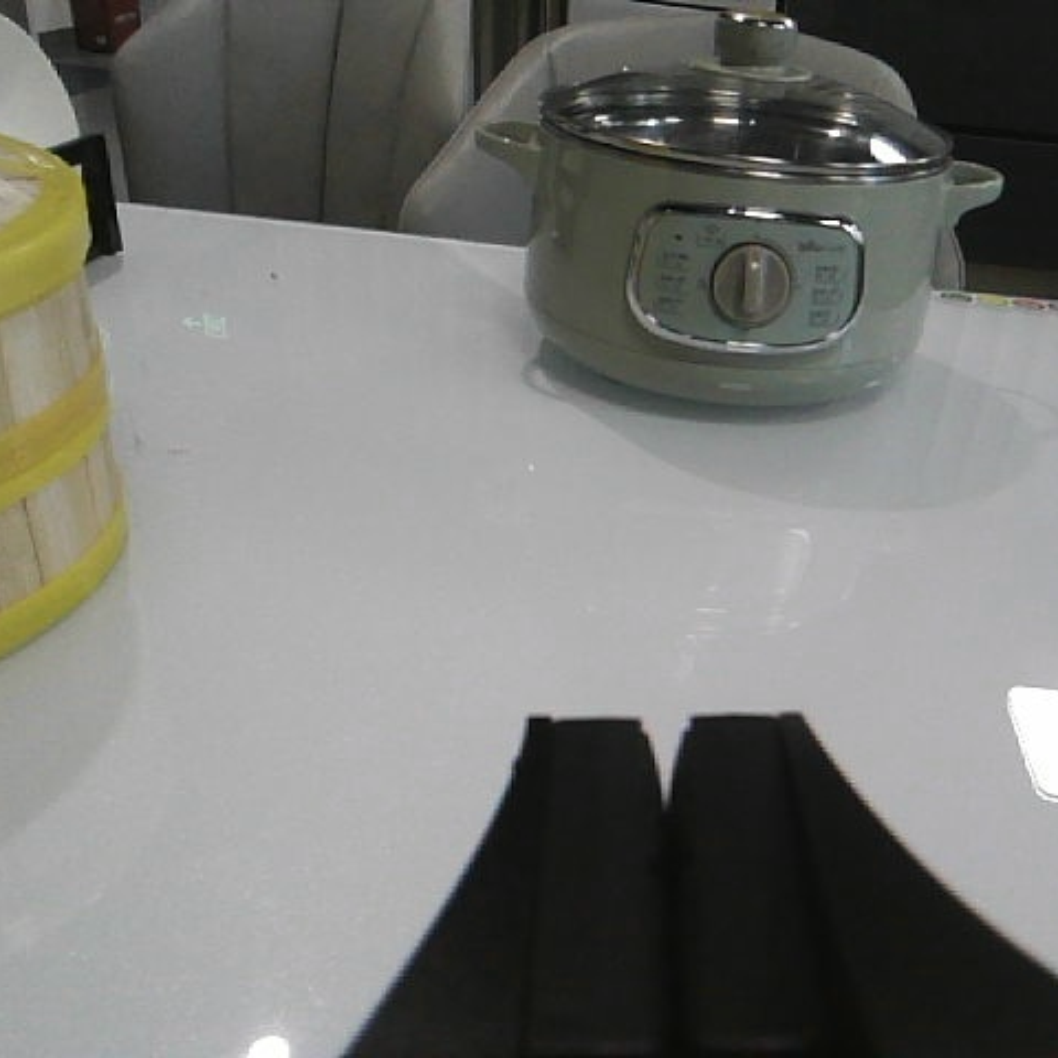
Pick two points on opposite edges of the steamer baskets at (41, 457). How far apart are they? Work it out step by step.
Physical size ≈ 18.8 cm
Edges: (41, 148), (41, 633)
Size in pixels = 633 - 148 = 485 px
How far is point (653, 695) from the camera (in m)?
0.390
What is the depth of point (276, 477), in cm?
50.9
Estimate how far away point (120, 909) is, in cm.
29.6
